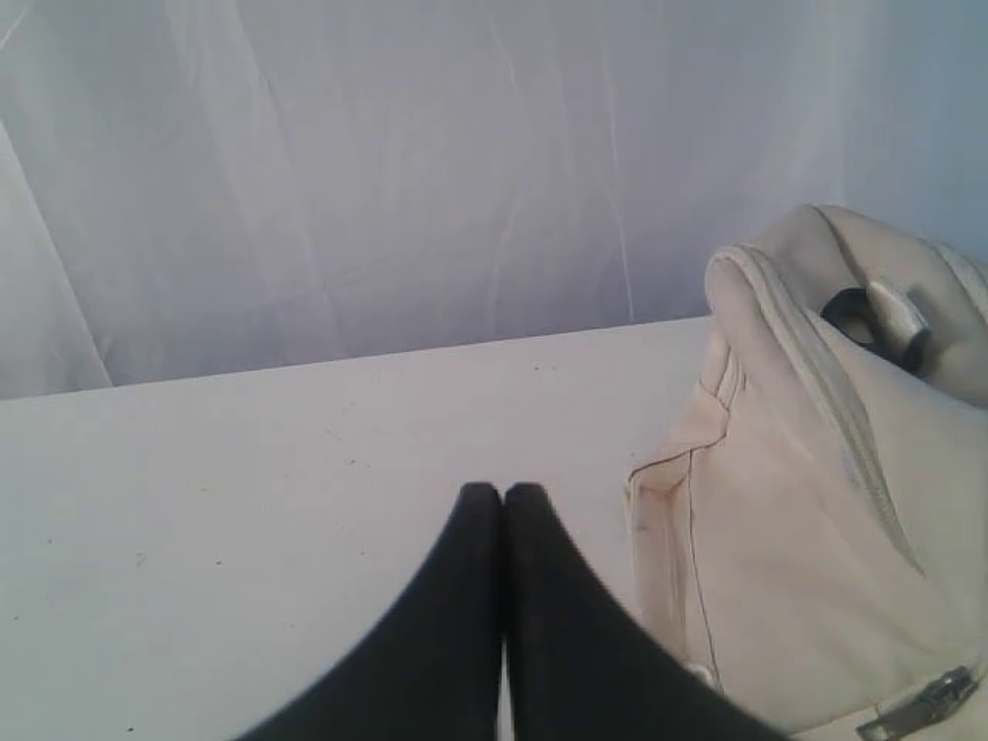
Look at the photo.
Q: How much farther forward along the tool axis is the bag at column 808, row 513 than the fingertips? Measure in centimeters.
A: Roughly 19.1cm.
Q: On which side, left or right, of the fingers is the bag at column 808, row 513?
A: Right.
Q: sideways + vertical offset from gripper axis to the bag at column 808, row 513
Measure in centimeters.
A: 13.9cm right, then 12.2cm down.
